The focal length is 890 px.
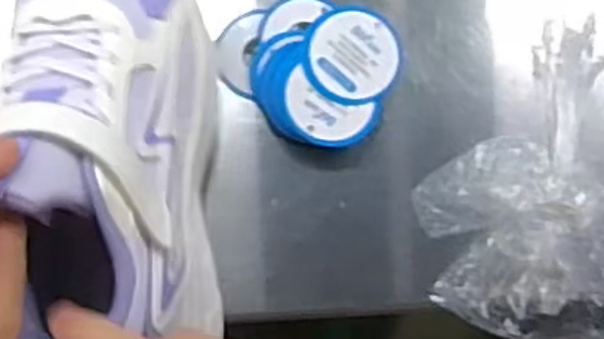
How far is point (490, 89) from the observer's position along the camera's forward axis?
0.474m

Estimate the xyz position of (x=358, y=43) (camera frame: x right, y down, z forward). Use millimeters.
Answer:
(28, -63, 450)

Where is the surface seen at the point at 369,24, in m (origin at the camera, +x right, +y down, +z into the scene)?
(0.033, -0.072, 0.452)

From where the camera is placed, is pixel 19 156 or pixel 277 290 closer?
pixel 19 156

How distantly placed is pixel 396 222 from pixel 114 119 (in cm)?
16.5

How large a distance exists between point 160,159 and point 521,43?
213mm

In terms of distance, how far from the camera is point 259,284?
1.516ft

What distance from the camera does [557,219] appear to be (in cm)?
44.9

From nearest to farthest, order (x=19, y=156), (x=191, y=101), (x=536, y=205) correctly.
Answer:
(x=19, y=156), (x=191, y=101), (x=536, y=205)

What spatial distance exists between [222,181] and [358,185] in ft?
0.232

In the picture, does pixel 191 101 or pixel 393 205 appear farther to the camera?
pixel 393 205

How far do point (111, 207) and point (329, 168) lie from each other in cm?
16.0

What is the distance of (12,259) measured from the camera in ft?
1.020

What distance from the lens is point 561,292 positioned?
0.447 meters

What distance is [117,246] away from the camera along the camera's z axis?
335 millimetres

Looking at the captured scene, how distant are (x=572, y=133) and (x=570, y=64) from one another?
0.125 feet

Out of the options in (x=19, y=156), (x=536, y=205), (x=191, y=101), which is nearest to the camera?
(x=19, y=156)

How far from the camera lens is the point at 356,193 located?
46.3 centimetres

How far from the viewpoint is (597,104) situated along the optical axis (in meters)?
0.481

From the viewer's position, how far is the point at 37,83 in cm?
35.8

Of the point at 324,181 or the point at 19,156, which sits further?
the point at 324,181

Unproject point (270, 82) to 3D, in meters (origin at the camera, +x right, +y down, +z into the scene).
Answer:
(-0.016, -0.044, 0.447)
